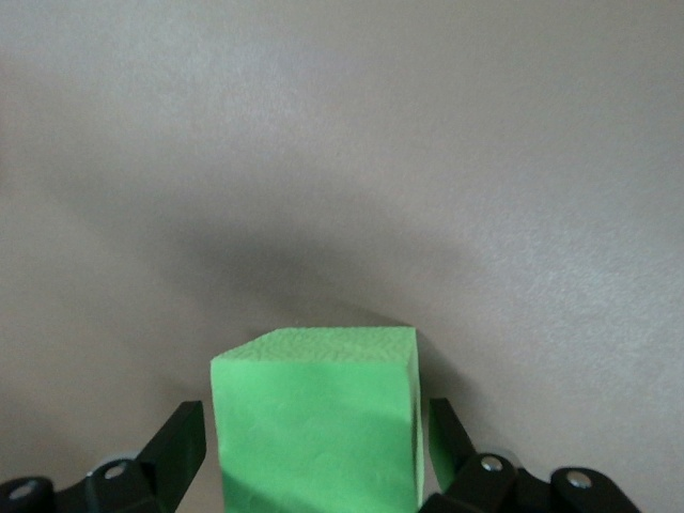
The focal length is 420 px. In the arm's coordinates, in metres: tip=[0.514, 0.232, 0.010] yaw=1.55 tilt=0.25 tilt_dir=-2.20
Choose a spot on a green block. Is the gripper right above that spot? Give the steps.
Green block: at (316, 428)
Spot straight below the gripper: (317, 408)
Error right in the image: about 0.013 m
Error up in the image: about 0.011 m (measured in the arm's xy plane; from this camera angle, the point appears below the landing spot)
Image right, in the arm's axes = (cos(yaw), sin(yaw)) = (cos(1.55), sin(1.55)) = (0.021, 1.000)
Image up, in the arm's axes = (-sin(yaw), cos(yaw)) = (-1.000, 0.021)
Move = error right * image right + error up * image up = 0.013 * (0.021, 1.000) + 0.011 * (-1.000, 0.021) = (-0.011, 0.013) m
Target = tip + move = (0.514, 0.232) + (-0.011, 0.013) = (0.503, 0.245) m
Length of the move = sqrt((-0.011)^2 + 0.013^2) = 0.017 m
Lined up (within 0.02 m)? 0.017 < 0.02, so yes
